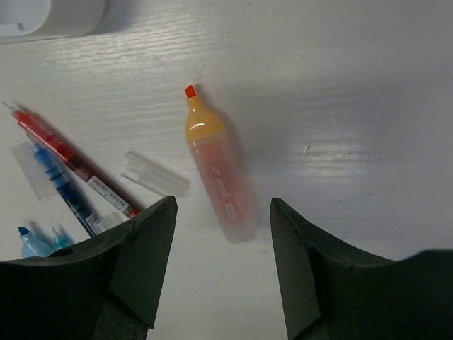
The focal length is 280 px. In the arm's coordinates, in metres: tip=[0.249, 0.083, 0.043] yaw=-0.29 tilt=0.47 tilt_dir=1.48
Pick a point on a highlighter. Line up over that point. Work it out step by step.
Highlighter: pixel (214, 156)
Going straight down, the gripper lands at: (227, 184)
Gap right in the image ≈ -0.007 m
Gap up in the image ≈ 0.019 m
Image right, in the arm's axes = (cos(yaw), sin(yaw)) = (cos(-0.29), sin(-0.29)) = (0.958, -0.286)
Image up, in the arm's axes = (-sin(yaw), cos(yaw)) = (0.286, 0.958)
Move = gap right × image right + gap up × image up = -0.007 × (0.958, -0.286) + 0.019 × (0.286, 0.958) = (-0.001, 0.020) m
Goal = tip + move = (0.249, 0.083) + (-0.001, 0.020) = (0.248, 0.103) m
Distance to move = √((-0.001)² + 0.020²) = 0.02002 m
Lined up before the move (within 0.02 m)? 0.02002 ≥ 0.02, so no
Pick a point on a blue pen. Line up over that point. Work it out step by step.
Blue pen: pixel (66, 189)
Going straight down, the gripper lands at: (227, 184)
Gap right in the image ≈ -0.109 m
Gap up in the image ≈ -0.010 m
Image right, in the arm's axes = (cos(yaw), sin(yaw)) = (cos(-0.29), sin(-0.29)) = (0.958, -0.286)
Image up, in the arm's axes = (-sin(yaw), cos(yaw)) = (0.286, 0.958)
Move = gap right × image right + gap up × image up = -0.109 × (0.958, -0.286) + (-0.010) × (0.286, 0.958) = (-0.107, 0.022) m
Goal = tip + move = (0.249, 0.083) + (-0.107, 0.022) = (0.142, 0.105) m
Distance to move = √((-0.107)² + 0.022²) = 0.109 m
Lined up before the move (within 0.02 m)? 0.109 ≥ 0.02, so no
